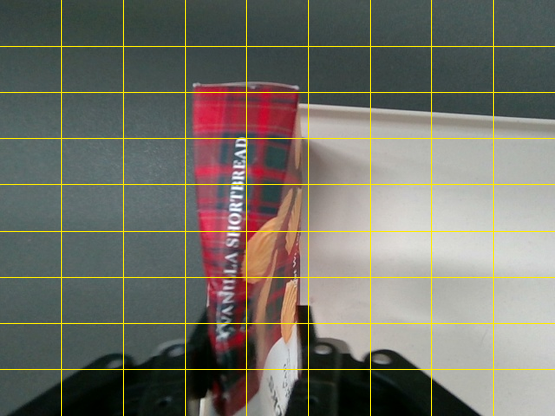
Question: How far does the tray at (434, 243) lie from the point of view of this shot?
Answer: About 22.9 cm.

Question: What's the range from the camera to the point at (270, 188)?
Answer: About 11.2 cm.

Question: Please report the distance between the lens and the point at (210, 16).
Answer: About 23.5 cm.

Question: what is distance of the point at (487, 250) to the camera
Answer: About 22.8 cm.

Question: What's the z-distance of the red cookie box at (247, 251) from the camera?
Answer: About 11.2 cm.

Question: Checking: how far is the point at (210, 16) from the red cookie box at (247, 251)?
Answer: About 19.9 cm.

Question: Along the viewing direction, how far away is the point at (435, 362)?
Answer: About 22.8 cm.

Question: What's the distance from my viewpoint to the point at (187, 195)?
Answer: About 23.6 cm.

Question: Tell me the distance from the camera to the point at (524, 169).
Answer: About 22.8 cm.

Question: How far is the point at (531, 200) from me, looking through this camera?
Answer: About 22.8 cm.

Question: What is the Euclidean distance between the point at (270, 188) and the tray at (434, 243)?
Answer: About 16.2 cm.

